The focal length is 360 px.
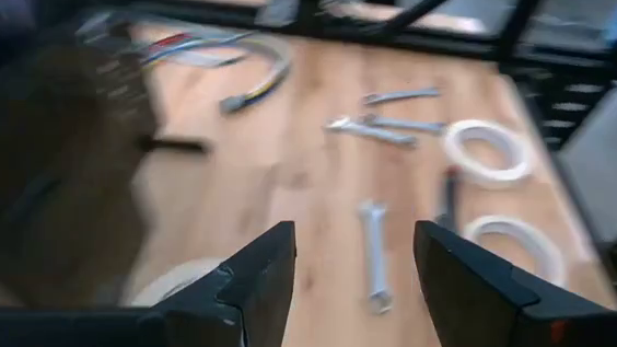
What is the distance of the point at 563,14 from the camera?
9.566 ft

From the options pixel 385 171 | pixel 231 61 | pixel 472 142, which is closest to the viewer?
pixel 385 171

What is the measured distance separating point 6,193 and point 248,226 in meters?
0.210

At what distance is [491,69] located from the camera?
0.621m

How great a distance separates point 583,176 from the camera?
5.247 feet

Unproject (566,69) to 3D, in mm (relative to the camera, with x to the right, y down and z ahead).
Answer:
(471, -190, 621)

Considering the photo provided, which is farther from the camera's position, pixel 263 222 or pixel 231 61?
pixel 231 61

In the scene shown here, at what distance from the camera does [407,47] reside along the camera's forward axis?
63.9cm

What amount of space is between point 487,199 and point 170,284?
35.5 centimetres

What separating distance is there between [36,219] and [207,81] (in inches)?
14.44

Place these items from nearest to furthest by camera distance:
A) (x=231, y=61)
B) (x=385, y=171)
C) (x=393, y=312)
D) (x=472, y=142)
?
(x=393, y=312) → (x=385, y=171) → (x=472, y=142) → (x=231, y=61)

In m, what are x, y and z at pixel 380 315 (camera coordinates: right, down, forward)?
(0.065, 0.128, 0.314)

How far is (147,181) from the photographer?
402 millimetres

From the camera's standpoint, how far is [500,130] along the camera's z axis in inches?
18.63

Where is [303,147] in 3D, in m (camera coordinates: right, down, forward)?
(-0.006, -0.033, 0.454)

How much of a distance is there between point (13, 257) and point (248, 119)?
32.3cm

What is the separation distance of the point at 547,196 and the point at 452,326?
1.410 ft

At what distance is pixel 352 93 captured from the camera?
54.0 cm

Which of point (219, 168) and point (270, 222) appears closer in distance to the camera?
point (270, 222)

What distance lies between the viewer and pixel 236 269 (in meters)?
0.073

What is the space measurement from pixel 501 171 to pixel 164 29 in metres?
0.583

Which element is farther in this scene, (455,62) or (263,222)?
(455,62)

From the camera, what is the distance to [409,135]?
0.484 metres
